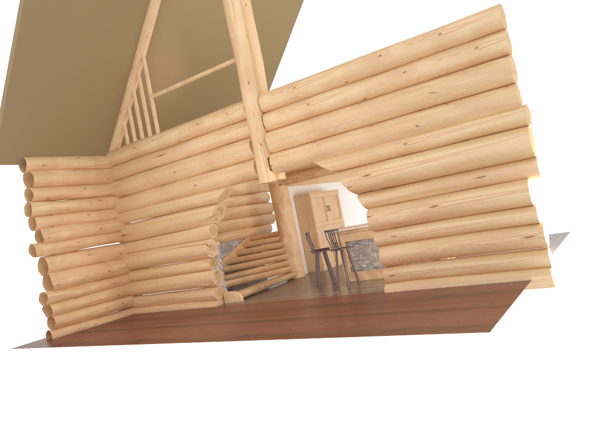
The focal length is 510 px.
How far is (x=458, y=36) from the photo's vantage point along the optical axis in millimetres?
8667

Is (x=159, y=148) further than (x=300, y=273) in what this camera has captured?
No

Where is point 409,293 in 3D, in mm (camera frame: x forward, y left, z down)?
(9161, -2020, 1286)

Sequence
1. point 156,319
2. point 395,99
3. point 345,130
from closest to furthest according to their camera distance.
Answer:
point 395,99
point 345,130
point 156,319

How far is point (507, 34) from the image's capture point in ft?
27.7

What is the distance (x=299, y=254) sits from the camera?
15.2 metres

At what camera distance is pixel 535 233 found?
27.1 ft

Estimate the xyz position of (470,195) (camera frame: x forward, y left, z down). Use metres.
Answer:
(8.78, -2.98, -0.45)

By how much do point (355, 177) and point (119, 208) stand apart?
7.22m

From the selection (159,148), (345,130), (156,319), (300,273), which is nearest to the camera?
(345,130)

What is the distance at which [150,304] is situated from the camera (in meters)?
13.7

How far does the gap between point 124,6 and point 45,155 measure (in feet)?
13.4

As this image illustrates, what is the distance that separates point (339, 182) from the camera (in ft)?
60.2

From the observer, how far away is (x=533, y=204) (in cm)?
838

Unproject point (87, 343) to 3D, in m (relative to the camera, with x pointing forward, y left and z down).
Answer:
(10.54, 4.28, 2.50)

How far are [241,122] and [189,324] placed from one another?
4522mm

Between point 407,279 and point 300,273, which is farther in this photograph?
point 300,273

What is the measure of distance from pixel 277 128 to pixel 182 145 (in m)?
2.78

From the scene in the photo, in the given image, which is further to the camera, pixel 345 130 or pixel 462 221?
pixel 345 130

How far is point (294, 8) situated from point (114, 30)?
6.77 meters

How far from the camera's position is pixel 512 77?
827 centimetres

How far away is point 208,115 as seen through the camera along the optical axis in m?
12.0

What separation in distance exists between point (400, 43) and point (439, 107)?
4.59ft
